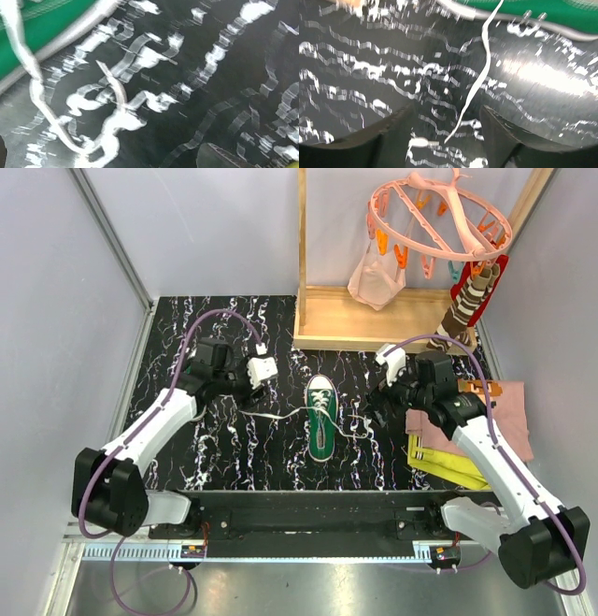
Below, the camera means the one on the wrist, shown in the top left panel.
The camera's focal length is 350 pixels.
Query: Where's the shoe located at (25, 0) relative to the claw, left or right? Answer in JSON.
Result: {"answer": "left"}
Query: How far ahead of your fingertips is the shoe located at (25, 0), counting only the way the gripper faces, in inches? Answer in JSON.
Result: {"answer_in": 6.2}
